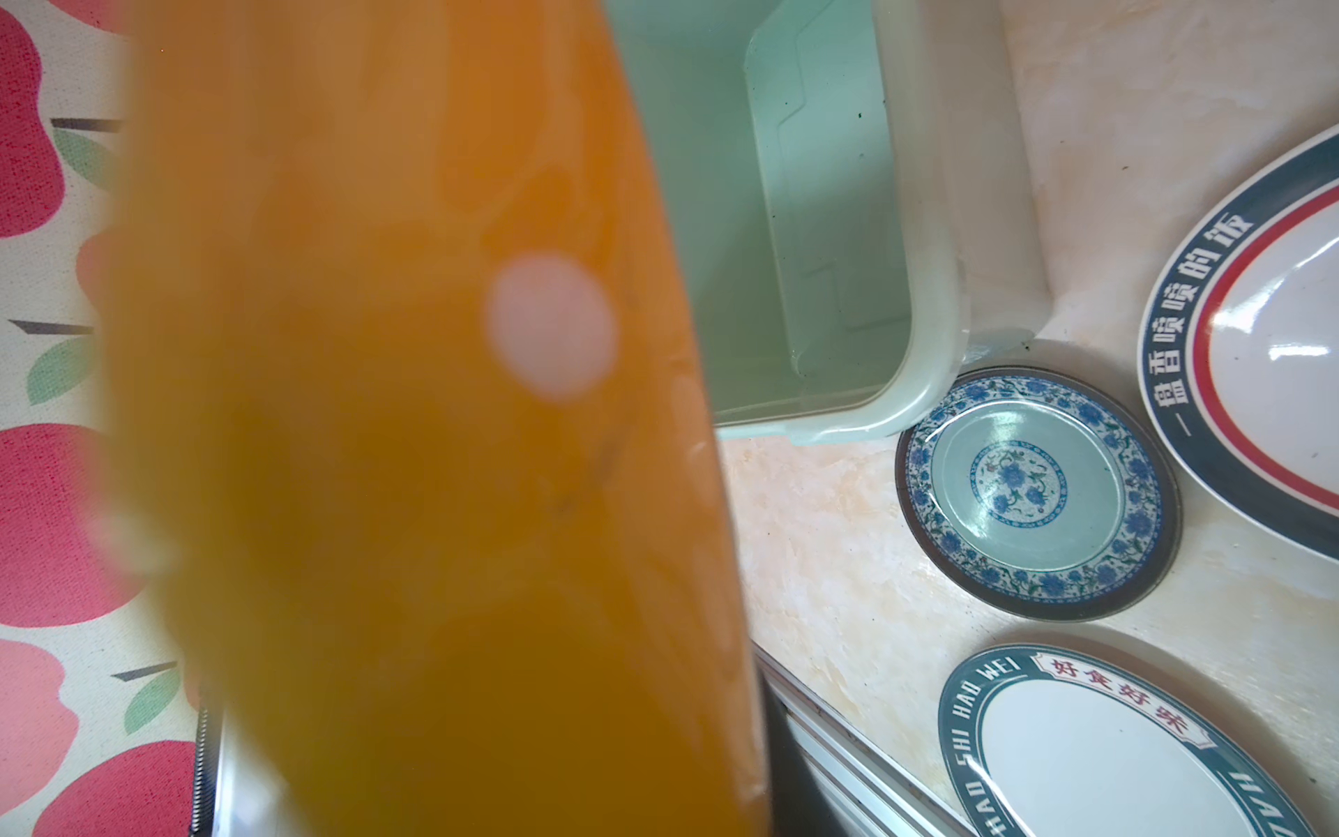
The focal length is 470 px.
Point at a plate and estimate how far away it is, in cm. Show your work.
Location: (1039, 498)
Endpoints: (956, 582), (1125, 412)
Size in pixels = √((1125 − 956)² + (582 − 412)²) = 240 px
True size ≈ 14.6 cm
Depth = focal length × true size / size in pixels = 470 × 14.6 / 240 = 28.6 cm
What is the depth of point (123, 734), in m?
0.513
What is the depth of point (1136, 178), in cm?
25.0
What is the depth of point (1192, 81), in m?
0.230
